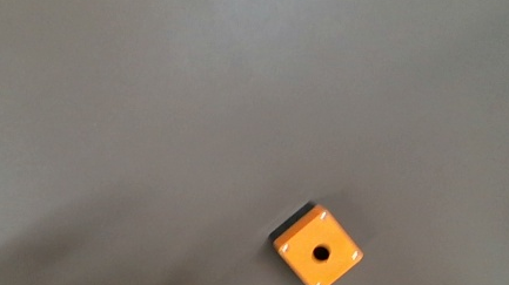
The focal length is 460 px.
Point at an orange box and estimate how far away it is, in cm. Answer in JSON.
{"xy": [310, 239], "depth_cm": 53.2}
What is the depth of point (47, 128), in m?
0.541
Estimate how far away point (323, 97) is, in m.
0.562
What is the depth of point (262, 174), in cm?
57.4
